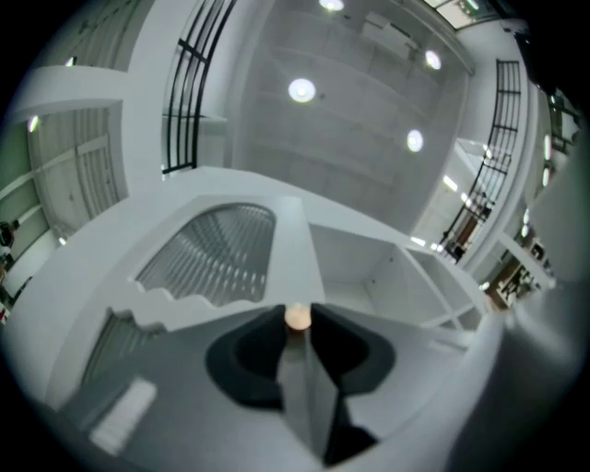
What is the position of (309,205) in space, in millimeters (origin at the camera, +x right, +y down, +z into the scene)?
(116, -284, 1246)

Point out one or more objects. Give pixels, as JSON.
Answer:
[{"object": "small round knob", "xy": [297, 318]}]

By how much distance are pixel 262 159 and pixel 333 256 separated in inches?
160.13

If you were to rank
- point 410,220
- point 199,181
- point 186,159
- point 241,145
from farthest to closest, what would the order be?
point 410,220, point 241,145, point 186,159, point 199,181

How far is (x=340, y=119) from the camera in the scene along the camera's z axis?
2.960 metres

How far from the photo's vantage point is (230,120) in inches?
90.78

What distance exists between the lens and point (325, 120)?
2999 mm

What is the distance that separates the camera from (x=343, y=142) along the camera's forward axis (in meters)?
3.340

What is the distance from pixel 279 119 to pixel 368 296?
421.2 cm

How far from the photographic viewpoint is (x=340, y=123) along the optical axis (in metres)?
3.039

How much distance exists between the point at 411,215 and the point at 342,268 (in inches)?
229.11

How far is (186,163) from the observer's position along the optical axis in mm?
1503

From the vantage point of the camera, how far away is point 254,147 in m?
3.397

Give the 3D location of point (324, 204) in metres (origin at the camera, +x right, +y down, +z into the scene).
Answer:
(0.284, -0.332, 1.400)

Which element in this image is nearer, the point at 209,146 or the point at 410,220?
the point at 209,146

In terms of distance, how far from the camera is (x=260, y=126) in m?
3.078

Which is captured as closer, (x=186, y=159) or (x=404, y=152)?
(x=186, y=159)

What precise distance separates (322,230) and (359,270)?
0.255m
